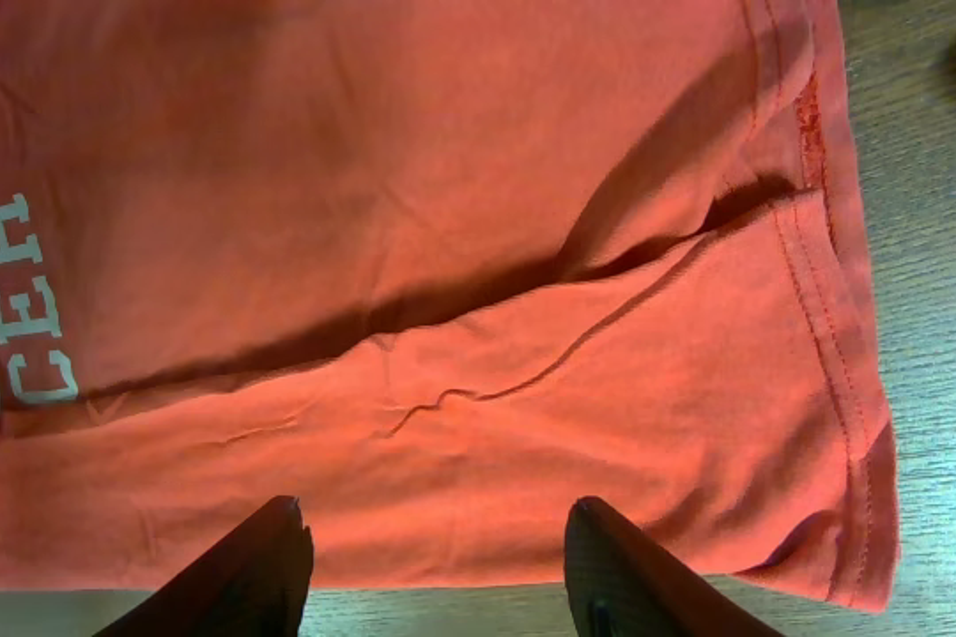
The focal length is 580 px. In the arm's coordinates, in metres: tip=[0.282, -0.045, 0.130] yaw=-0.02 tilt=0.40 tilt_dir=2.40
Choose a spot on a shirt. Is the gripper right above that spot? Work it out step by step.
Shirt: at (406, 266)
Going straight down, the gripper lands at: (541, 355)
Gap right in the picture: about -0.058 m
Gap up in the picture: about 0.031 m
Picture right, in the arm's axes = (cos(yaw), sin(yaw)) = (cos(-0.02), sin(-0.02)) = (1.000, -0.020)
Picture up, in the arm's axes = (-sin(yaw), cos(yaw)) = (0.020, 1.000)
Move = gap right * picture right + gap up * picture up = -0.058 * (1.000, -0.020) + 0.031 * (0.020, 1.000) = (-0.057, 0.032) m
New position = tip + move = (0.282, -0.045) + (-0.057, 0.032) = (0.225, -0.013) m
Distance to move = sqrt((-0.057)^2 + 0.032^2) = 0.065 m
Lined up (within 0.02 m)? 0.065 >= 0.02, so no
